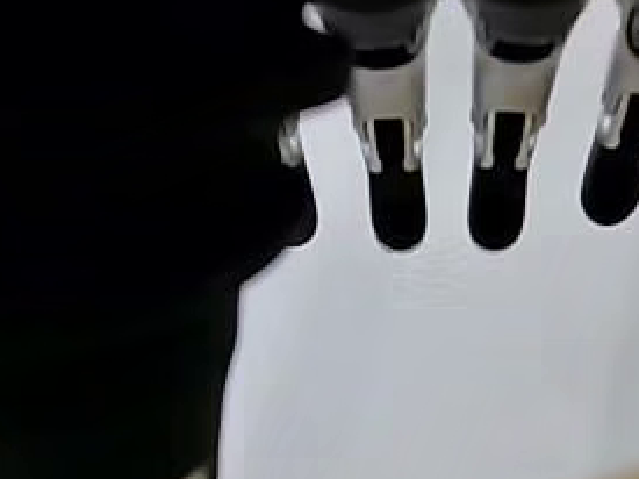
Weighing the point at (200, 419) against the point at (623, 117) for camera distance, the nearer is the point at (200, 419).
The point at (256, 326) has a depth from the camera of 338 mm.
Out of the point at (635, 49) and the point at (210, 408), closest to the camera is the point at (210, 408).
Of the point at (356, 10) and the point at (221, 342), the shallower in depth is the point at (221, 342).
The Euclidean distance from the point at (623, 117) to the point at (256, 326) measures 226 mm.
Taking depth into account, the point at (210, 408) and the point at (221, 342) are 6 mm apart.
